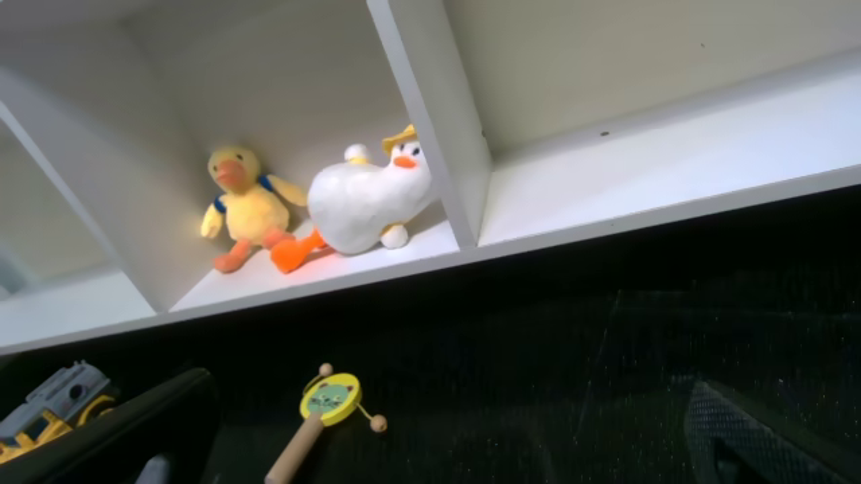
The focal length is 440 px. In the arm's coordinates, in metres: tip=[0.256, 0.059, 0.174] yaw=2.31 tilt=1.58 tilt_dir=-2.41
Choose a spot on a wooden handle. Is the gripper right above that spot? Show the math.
Wooden handle: pixel (296, 449)
Going straight down, the gripper lands: below the picture
Offset right in the picture ≈ -0.164 m
Offset up in the picture ≈ 0.135 m
Picture right, in the arm's axes = (cos(yaw), sin(yaw)) = (cos(2.31), sin(2.31)) = (-0.674, 0.739)
Picture up, in the arm's axes = (-sin(yaw), cos(yaw)) = (-0.739, -0.674)
Move = offset right × picture right + offset up × picture up = -0.164 × (-0.674, 0.739) + 0.135 × (-0.739, -0.674) = (0.011, -0.212) m
Target = tip + move = (0.256, 0.059) + (0.011, -0.212) = (0.267, -0.153) m
Length of the move = √(0.011² + (-0.212)²) = 0.212 m
Lined up (within 0.02 m)? 0.212 ≥ 0.02, so no
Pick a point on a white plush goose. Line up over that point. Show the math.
White plush goose: pixel (363, 199)
Going straight down, the gripper lands: below the picture
Offset right in the picture ≈ -0.071 m
Offset up in the picture ≈ 0.247 m
Picture right, in the arm's axes = (cos(yaw), sin(yaw)) = (cos(2.31), sin(2.31)) = (-0.674, 0.739)
Picture up, in the arm's axes = (-sin(yaw), cos(yaw)) = (-0.739, -0.674)
Move = offset right × picture right + offset up × picture up = -0.071 × (-0.674, 0.739) + 0.247 × (-0.739, -0.674) = (-0.135, -0.219) m
Target = tip + move = (0.256, 0.059) + (-0.135, -0.219) = (0.121, -0.160) m
Length of the move = √((-0.135)² + (-0.219)²) = 0.257 m
Already lined up (within 0.02 m)? 0.257 ≥ 0.02, so no
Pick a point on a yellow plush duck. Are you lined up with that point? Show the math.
Yellow plush duck: pixel (242, 203)
Going straight down, the gripper lands: below the picture
Offset right in the picture ≈ -0.223 m
Offset up in the picture ≈ 0.351 m
Picture right, in the arm's axes = (cos(yaw), sin(yaw)) = (cos(2.31), sin(2.31)) = (-0.674, 0.739)
Picture up, in the arm's axes = (-sin(yaw), cos(yaw)) = (-0.739, -0.674)
Move = offset right × picture right + offset up × picture up = -0.223 × (-0.674, 0.739) + 0.351 × (-0.739, -0.674) = (-0.109, -0.401) m
Target = tip + move = (0.256, 0.059) + (-0.109, -0.401) = (0.147, -0.342) m
Length of the move = √((-0.109)² + (-0.401)²) = 0.416 m
Lined up (within 0.02 m)? 0.416 ≥ 0.02, so no
